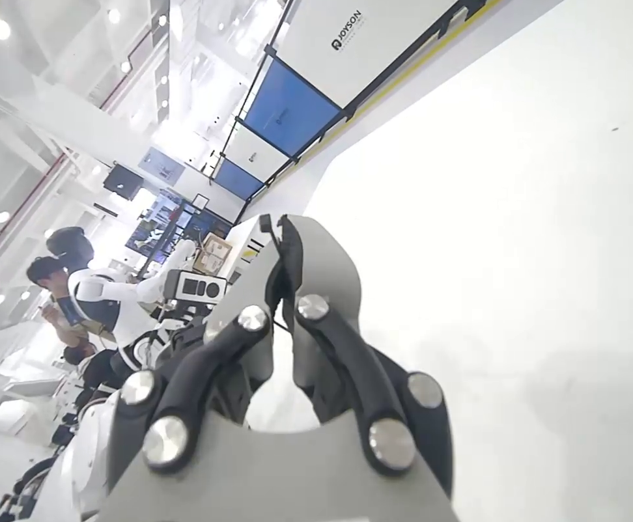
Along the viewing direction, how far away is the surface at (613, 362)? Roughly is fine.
17 centimeters or so.
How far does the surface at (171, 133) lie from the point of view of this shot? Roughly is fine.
670 centimeters.
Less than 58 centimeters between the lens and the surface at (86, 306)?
No.
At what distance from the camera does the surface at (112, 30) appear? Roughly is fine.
Depth: 543 centimeters.
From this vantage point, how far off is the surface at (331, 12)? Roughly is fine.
It's 212 centimeters away.
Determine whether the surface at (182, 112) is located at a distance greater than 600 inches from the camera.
No.
